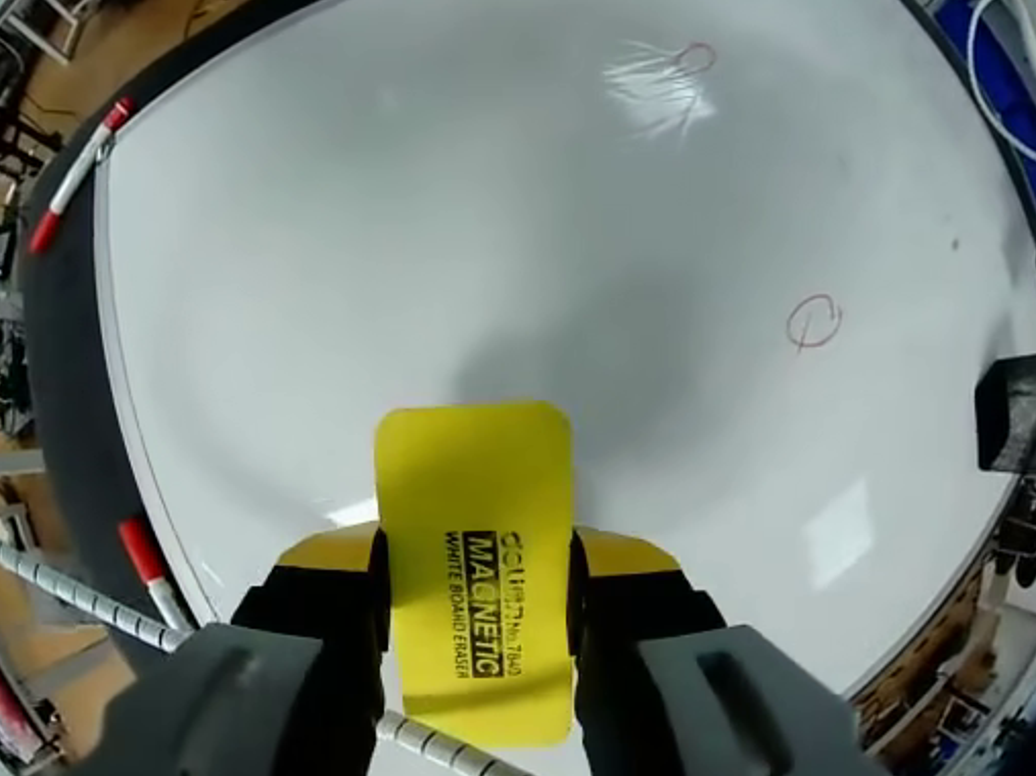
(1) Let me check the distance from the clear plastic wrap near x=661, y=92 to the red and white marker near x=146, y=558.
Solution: 15.1 in.
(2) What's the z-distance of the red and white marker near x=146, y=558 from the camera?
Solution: 6.6 in.
